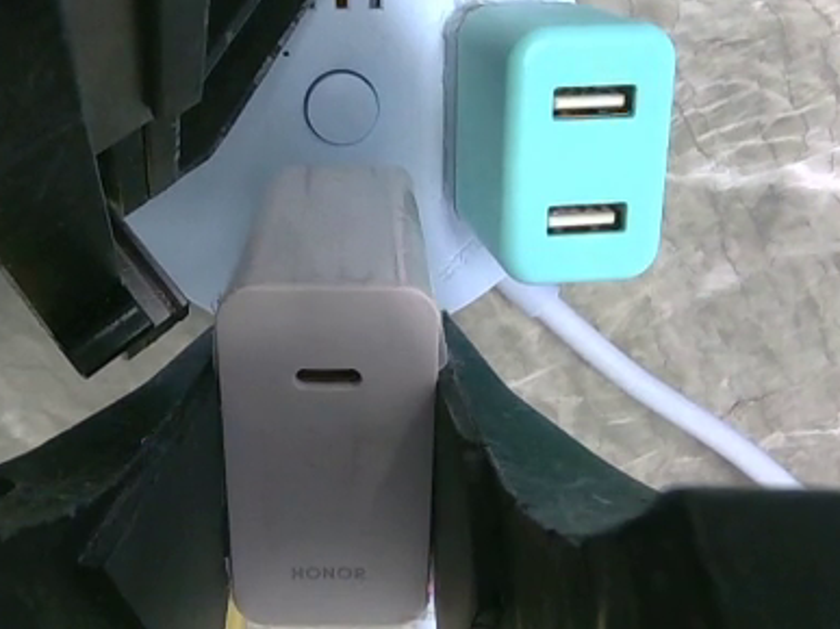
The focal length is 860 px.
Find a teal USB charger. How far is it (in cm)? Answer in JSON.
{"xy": [561, 144], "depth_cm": 13.2}
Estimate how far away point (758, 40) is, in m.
0.18
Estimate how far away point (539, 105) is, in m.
0.13
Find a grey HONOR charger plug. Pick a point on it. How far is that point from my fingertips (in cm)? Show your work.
Where the fingertips would meet: pixel (335, 331), depth ≈ 14.9 cm
Grey HONOR charger plug: pixel (328, 447), depth ≈ 11.2 cm
Forward = object depth − fingertip depth = 11.2 − 14.9 = -3.7 cm
Right of the fingertips ≈ 0.0 cm
Down from the fingertips ≈ 1.1 cm
Total distance = √(forward² + right² + down²) = √((-3.7)² + 0.0² + 1.1²) = 3.9 cm
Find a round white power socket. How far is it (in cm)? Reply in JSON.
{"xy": [383, 35], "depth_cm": 16.7}
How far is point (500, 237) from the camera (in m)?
0.14
